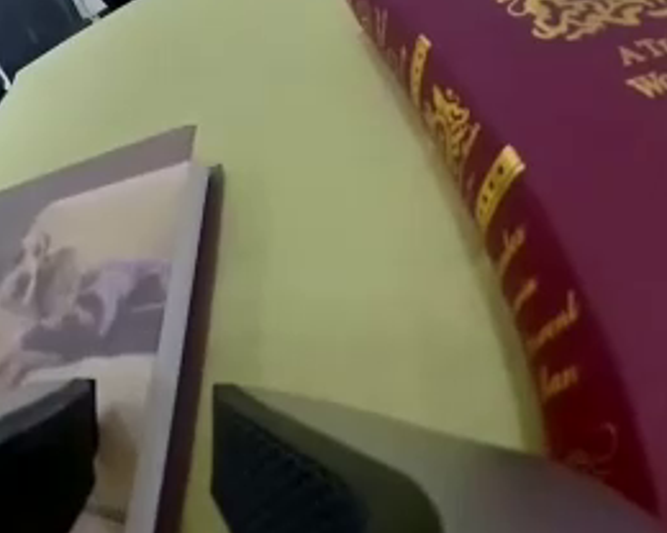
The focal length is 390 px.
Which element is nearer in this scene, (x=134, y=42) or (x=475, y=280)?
(x=475, y=280)

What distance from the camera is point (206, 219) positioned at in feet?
0.577

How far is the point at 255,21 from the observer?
0.884 feet

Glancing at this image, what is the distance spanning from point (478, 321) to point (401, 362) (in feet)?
0.090

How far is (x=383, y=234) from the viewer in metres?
0.156

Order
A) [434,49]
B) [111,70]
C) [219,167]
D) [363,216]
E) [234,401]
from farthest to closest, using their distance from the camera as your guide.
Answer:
[111,70] → [219,167] → [363,216] → [434,49] → [234,401]

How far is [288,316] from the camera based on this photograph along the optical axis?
146mm

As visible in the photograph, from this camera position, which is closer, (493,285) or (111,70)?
(493,285)

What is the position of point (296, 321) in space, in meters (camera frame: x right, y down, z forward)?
(-0.013, 0.020, 0.144)

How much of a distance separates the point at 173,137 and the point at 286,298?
13.3 cm

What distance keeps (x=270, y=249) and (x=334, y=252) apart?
0.087ft

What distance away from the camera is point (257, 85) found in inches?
8.82

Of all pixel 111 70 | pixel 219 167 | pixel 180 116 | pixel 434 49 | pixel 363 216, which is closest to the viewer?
pixel 434 49

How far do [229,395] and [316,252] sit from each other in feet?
0.235

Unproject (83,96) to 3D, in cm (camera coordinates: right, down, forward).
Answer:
(-22.3, -16.0, 28.3)

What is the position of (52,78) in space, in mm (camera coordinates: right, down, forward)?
(-318, -226, 336)

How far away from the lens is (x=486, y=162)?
0.111 m

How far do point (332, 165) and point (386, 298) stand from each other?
0.226ft

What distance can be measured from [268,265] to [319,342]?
3.9 cm

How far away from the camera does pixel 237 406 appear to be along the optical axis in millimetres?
98

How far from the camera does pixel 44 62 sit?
37.5cm

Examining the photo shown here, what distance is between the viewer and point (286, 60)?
0.231m

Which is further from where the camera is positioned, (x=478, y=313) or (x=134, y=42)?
(x=134, y=42)
